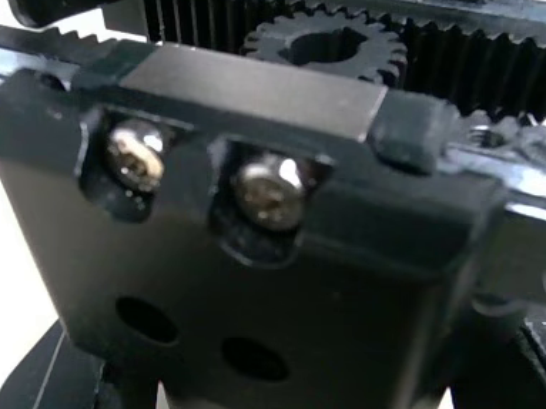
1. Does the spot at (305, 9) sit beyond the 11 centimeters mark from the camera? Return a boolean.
false
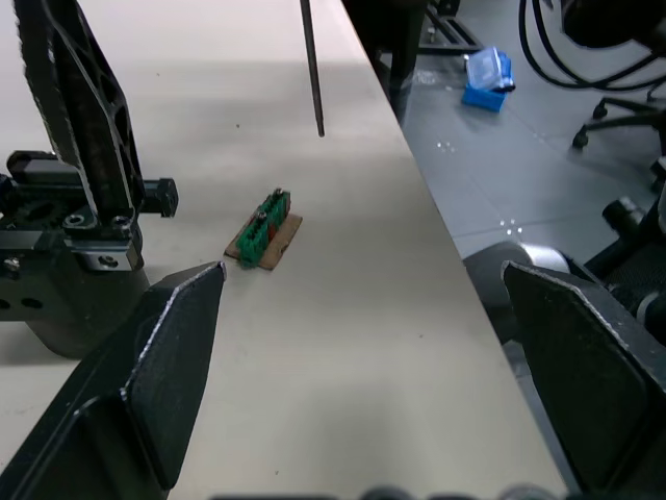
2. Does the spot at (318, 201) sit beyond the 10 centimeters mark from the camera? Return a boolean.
true
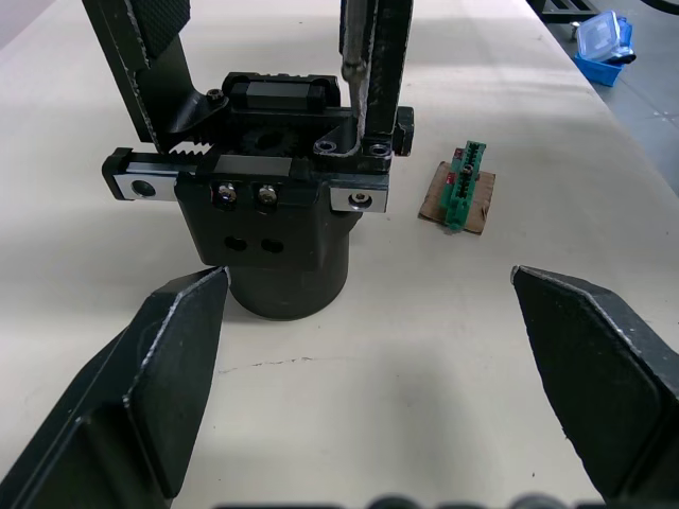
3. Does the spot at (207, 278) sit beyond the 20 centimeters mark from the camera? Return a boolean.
false
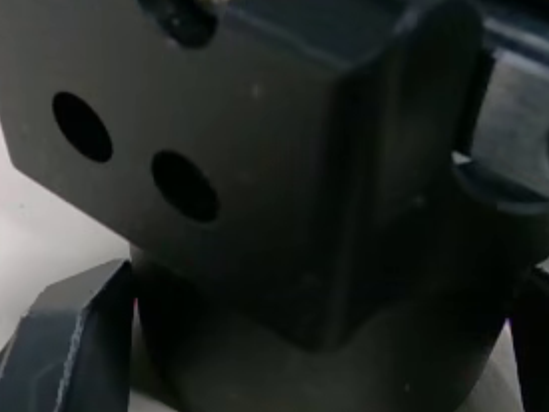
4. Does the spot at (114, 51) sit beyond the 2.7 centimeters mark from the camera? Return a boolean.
true
